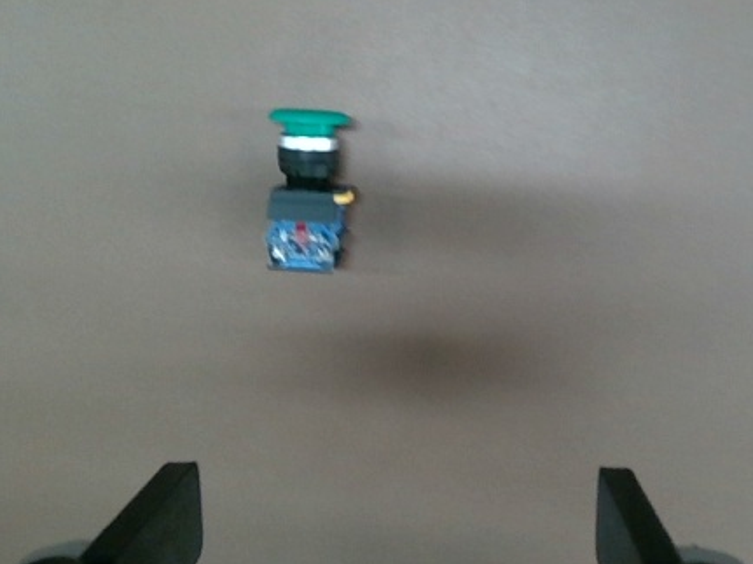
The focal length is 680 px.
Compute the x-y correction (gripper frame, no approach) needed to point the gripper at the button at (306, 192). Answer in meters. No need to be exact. left 0.06m, up 0.06m
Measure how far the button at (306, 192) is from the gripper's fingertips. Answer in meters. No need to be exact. 0.19m
